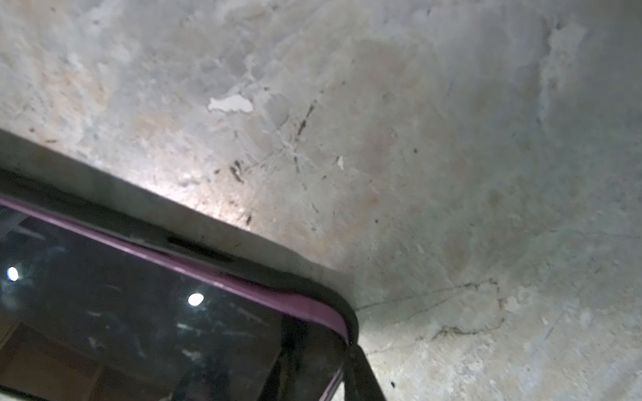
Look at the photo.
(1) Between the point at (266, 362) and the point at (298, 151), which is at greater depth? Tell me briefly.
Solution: The point at (266, 362) is more distant.
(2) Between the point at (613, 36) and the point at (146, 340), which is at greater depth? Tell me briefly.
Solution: The point at (146, 340) is more distant.
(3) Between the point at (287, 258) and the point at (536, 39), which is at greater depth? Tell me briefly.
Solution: The point at (287, 258) is more distant.
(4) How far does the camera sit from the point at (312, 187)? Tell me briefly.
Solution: I'd say 8.9 cm.
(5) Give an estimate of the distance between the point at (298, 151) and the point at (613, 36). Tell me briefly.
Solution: approx 7.8 cm
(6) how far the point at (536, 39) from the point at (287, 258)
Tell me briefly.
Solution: Looks like 8.3 cm.
